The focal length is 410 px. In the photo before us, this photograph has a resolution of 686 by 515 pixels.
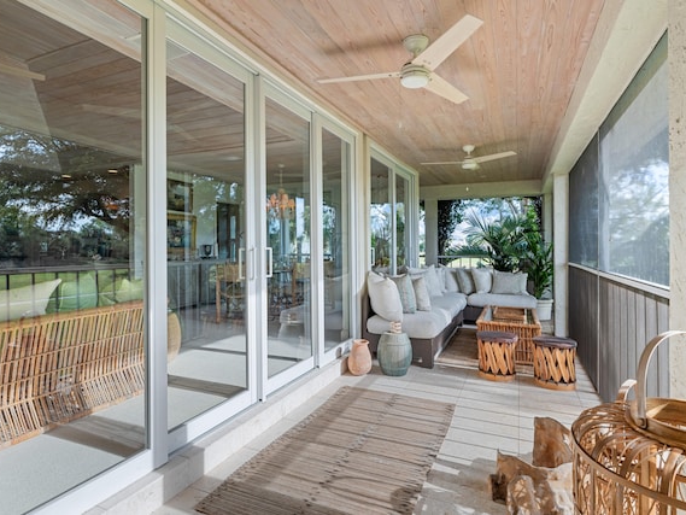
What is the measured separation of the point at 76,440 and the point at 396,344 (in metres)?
2.72

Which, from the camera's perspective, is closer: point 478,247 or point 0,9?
point 0,9

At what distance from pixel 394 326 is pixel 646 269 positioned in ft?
7.24

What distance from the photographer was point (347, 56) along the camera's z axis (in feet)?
9.34

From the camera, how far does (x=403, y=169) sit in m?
6.55

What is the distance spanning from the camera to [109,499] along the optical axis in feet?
5.68

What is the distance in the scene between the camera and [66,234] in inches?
89.8

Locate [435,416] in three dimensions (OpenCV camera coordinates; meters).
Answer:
(0.68, 1.17, 3.02)

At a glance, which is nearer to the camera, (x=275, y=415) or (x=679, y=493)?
(x=679, y=493)

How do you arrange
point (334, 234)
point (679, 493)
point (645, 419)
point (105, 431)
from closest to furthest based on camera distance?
1. point (645, 419)
2. point (679, 493)
3. point (105, 431)
4. point (334, 234)

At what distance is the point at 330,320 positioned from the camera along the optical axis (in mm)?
4084

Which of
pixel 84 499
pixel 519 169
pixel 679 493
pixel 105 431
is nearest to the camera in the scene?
pixel 679 493

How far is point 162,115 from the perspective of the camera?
2.05 m

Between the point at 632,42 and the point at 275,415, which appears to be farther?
the point at 275,415

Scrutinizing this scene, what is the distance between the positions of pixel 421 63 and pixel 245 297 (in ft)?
6.17

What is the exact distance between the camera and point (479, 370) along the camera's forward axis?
4.02 m

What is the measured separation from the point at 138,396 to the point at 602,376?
3.46 metres

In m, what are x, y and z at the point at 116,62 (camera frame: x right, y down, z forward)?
(-1.29, -1.11, 2.27)

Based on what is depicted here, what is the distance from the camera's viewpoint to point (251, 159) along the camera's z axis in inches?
110

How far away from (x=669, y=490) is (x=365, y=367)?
333 centimetres

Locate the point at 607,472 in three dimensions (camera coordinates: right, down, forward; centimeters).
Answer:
(51, 41, 80)

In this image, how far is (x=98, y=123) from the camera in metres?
2.47

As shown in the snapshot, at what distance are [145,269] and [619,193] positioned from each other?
3085 millimetres
